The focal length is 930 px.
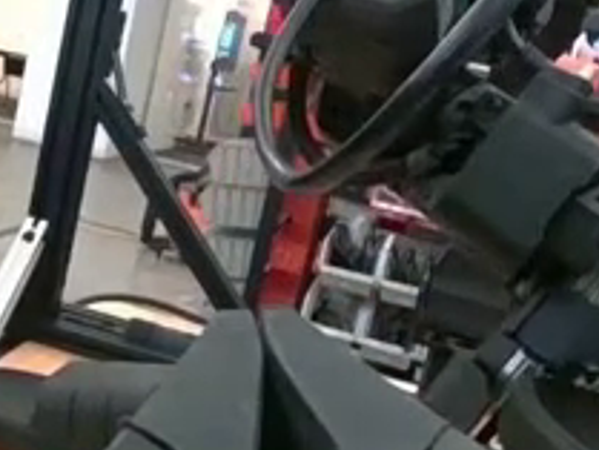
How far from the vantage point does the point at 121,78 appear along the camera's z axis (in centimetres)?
75.9

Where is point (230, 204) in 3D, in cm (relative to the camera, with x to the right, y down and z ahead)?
(-21.0, -6.0, 269.1)

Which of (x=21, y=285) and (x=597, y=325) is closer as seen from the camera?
(x=597, y=325)

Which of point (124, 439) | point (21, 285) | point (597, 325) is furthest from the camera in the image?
point (21, 285)

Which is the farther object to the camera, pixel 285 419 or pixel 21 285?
pixel 21 285

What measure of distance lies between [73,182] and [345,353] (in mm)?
699

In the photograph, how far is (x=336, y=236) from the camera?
92.30 inches

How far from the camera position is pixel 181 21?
456.5cm

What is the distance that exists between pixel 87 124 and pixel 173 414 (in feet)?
2.315

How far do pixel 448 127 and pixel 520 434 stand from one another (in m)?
0.108

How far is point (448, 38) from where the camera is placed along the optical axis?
330 mm

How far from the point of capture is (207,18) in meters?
4.567

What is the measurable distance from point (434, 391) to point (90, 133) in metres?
0.492

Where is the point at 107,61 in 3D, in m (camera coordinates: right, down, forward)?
(-0.159, -0.134, 0.742)

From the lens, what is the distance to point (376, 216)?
228.9cm

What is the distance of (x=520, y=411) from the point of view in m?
0.324

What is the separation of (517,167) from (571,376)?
0.075 meters

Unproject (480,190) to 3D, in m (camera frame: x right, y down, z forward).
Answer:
(0.060, -0.012, 0.331)

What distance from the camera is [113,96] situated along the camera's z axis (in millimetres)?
746

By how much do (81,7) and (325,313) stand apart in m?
1.645

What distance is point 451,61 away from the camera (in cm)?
33.3

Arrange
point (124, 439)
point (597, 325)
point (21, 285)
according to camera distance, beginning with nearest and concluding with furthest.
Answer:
point (124, 439), point (597, 325), point (21, 285)

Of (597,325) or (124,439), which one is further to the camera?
(597,325)
